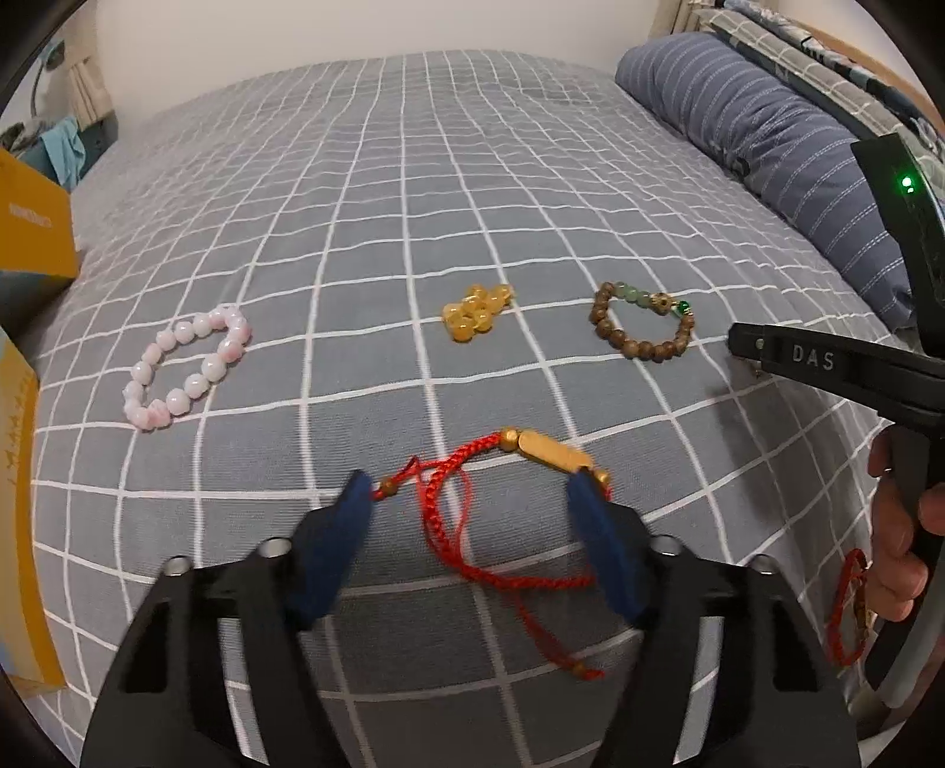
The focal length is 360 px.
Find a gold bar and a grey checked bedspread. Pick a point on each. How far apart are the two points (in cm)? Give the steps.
Gold bar: at (536, 446), depth ≈ 12.1 cm
Grey checked bedspread: at (339, 201), depth ≈ 23.9 cm
Offset in the image plane ≈ 20.3 cm
Depth offset = 23.9 - 12.1 = 11.8 cm
Straight-line distance = √(offset in the image plane² + depth offset²) = √(20.3² + 11.8²) = 23.5 cm
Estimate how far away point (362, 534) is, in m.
0.096
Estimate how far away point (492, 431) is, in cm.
13.0
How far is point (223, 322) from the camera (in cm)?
15.3
